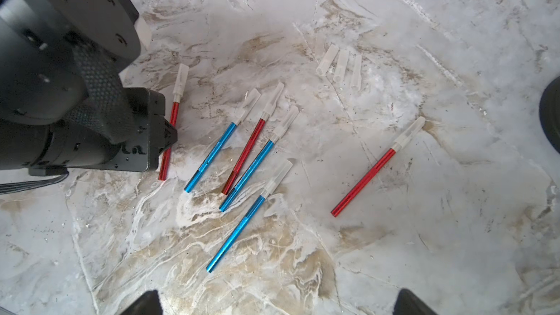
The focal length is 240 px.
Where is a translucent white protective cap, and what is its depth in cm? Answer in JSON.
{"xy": [403, 138], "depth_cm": 26.4}
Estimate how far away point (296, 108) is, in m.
0.29
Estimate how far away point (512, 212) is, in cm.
24.3
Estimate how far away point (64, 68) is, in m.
0.11
